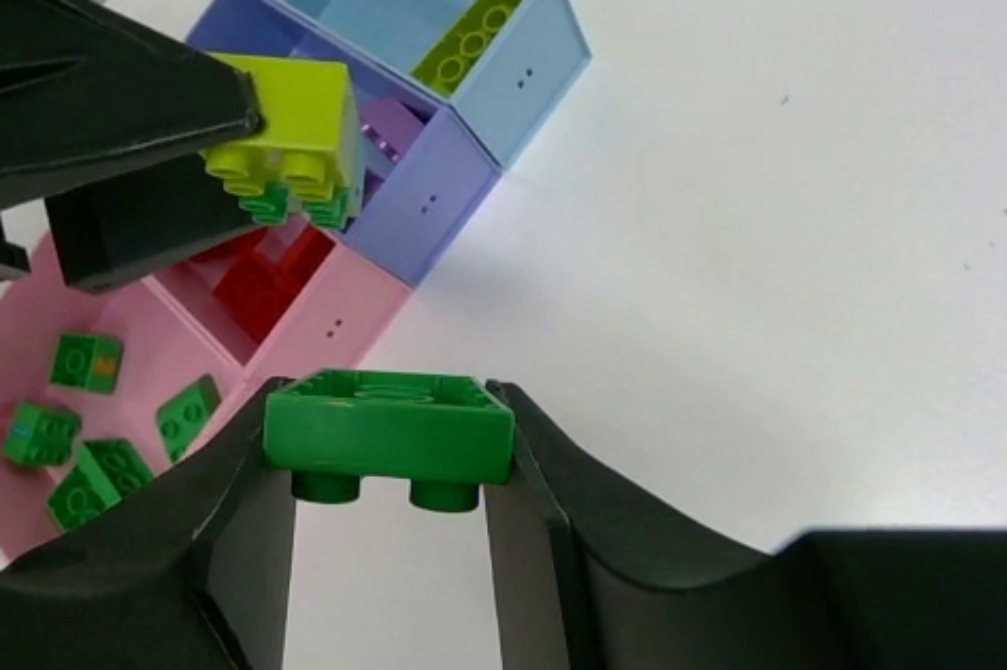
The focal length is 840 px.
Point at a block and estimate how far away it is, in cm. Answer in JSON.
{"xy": [184, 415], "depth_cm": 44.0}
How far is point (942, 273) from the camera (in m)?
0.331
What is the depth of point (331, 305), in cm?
38.2
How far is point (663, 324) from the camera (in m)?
0.372
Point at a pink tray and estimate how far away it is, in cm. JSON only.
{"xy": [354, 315], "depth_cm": 40.1}
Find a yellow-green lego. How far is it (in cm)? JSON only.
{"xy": [307, 145], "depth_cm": 16.9}
